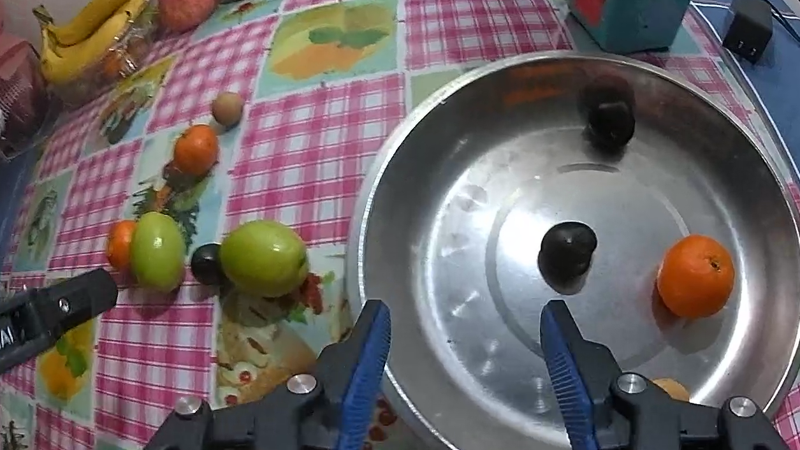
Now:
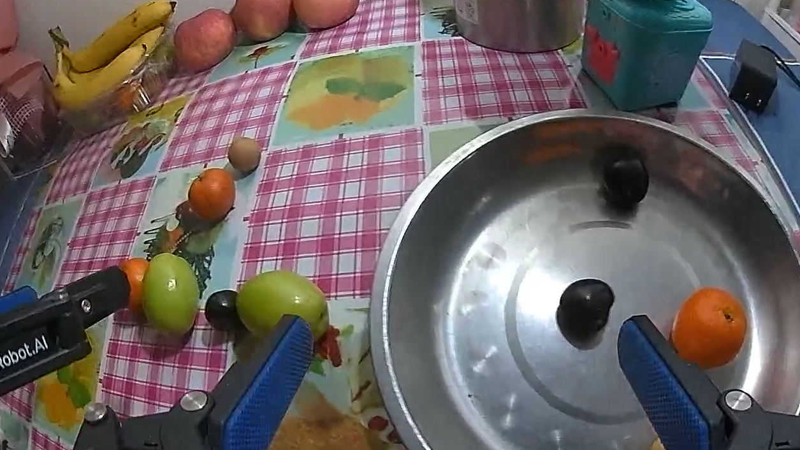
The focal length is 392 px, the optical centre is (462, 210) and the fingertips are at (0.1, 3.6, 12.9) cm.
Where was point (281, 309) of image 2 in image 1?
[262, 259]
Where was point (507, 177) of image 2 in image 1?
[489, 119]
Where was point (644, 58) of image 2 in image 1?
[631, 1]
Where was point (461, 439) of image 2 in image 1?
[438, 387]
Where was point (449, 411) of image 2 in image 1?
[427, 357]
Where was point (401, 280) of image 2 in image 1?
[377, 225]
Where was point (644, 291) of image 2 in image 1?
[630, 235]
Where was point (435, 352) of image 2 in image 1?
[413, 297]
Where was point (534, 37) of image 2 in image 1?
out of view
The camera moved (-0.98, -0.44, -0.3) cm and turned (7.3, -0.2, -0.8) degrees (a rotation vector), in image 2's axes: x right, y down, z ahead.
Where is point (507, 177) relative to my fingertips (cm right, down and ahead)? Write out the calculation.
Match in image 1: (489, 119)
Lens distortion: small
With the camera's turn undone = (489, 119) rotated by (-7.3, 0.2, 0.8) degrees = (491, 171)
Disparity in x = 491 − 507 = -16 px
Pixels from centre = 491 − 462 = 29 px
Depth = (focal length × move right − pixels from centre × move ahead) ÷ disparity = (392 × (-0.98) − 29 × (-0.3)) ÷ (-16) = (-384.16 − (-8.7)) ÷ (-16) = -375.46 ÷ (-16) = 23.5 cm
Right of the camera = (x − centre x) × depth ÷ focal length = (507 − 462) × 23.5 ÷ 392 = 2.7 cm
Down from the camera = (y − centre y) × depth ÷ focal length = (177 − 210) × 23.5 ÷ 392 = -2.0 cm
Offset = (right, down, depth) − fingertips = (2.7, -2.0, 23.5) − (0.1, 3.6, 12.9) = (2.6, -5.6, 10.6) cm
Between the fingers? no
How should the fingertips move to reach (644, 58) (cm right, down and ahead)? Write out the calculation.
Match in image 1: (631, 1)
Lens distortion: too large to triangulate
Depth by eye ≈ 22.9 cm
Right of the camera ≈ 12.2 cm
Down from the camera ≈ -10.2 cm
Offset = (right, down, depth) − fingertips = (12.2, -10.2, 22.9) − (0.1, 3.6, 12.9) = (12.1, -13.8, 10.0) cm
Between the fingers? no
